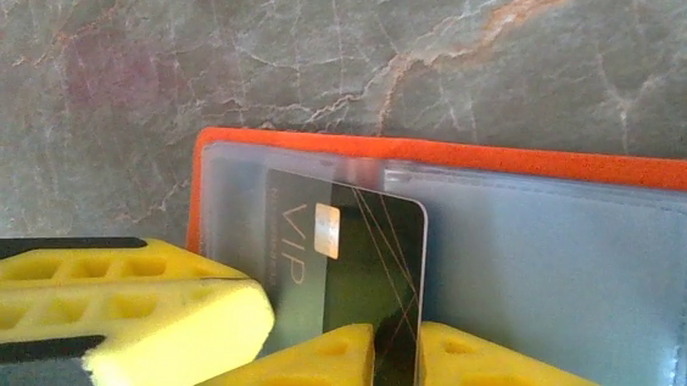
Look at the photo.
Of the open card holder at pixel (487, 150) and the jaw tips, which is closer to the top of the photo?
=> the open card holder at pixel (487, 150)
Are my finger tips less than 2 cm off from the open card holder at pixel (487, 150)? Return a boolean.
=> false
